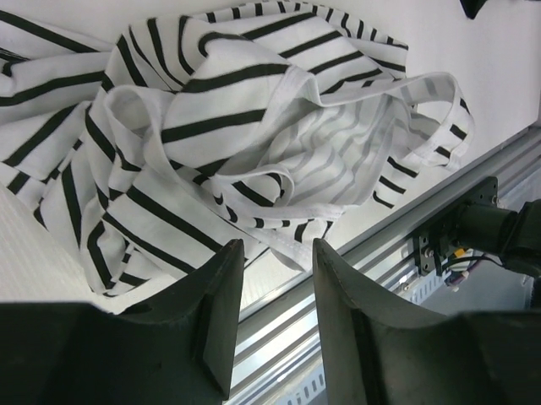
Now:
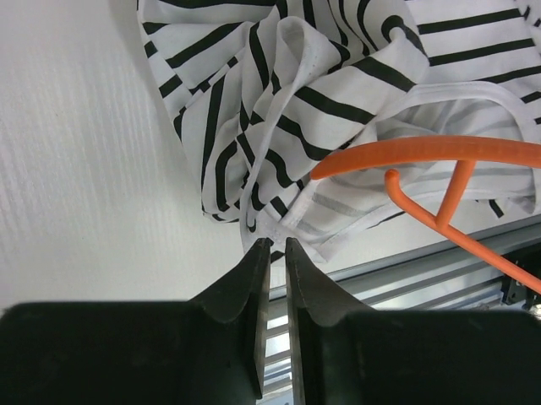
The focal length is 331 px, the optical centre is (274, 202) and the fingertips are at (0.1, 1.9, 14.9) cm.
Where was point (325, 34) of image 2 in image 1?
[157, 87]
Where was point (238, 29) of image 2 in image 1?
[75, 111]
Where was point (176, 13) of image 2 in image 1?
[1, 113]
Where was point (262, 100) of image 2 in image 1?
[115, 174]
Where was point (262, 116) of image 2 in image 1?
[120, 189]
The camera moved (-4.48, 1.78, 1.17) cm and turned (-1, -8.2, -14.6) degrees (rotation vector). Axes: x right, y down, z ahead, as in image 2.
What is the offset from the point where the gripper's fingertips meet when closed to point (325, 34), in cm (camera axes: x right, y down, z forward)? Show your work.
Match in image 1: (157, 87)
Lens distortion: small
With the camera's turn undone = (157, 87) rotated by (1, 8.2, 14.6) degrees = (239, 65)
Parallax in x = 239 − 325 = -86 px
Pixels from centre = 239 − 274 = -35 px
Depth = (focal length × move right − pixels from centre × move ahead) / parallax = (331 × (-4.48) − (-35) × 1.17) / (-86) = (-1482.88 − (-40.95)) / (-86) = -1441.93 / (-86) = 16.8 cm
Right of the camera = (x − centre x) × depth / focal length = (325 − 274) × 16.8 / 331 = 2.6 cm
Down from the camera = (y − centre y) × depth / focal length = (34 − 202) × 16.8 / 331 = -8.5 cm
Offset = (right, down, depth) − fingertips = (2.6, -8.5, 16.8) − (0.1, 1.9, 14.9) = (2.5, -10.4, 1.9) cm
Between the fingers? no
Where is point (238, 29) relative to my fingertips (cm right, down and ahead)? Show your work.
Match in image 1: (75, 111)
Lens distortion: small
With the camera's turn undone = (75, 111) rotated by (1, 8.2, 14.6) degrees = (161, 72)
Parallax in x = 161 − 238 = -77 px
Pixels from centre = 161 − 274 = -113 px
Depth = (focal length × move right − pixels from centre × move ahead) / parallax = (331 × (-4.48) − (-113) × 1.17) / (-77) = (-1482.88 − (-132.21)) / (-77) = -1350.67 / (-77) = 17.5 cm
Right of the camera ≈ -1.9 cm
Down from the camera ≈ -9.3 cm
Offset = (right, down, depth) − fingertips = (-1.9, -9.3, 17.5) − (0.1, 1.9, 14.9) = (-2.0, -11.2, 2.6) cm
Between the fingers? no
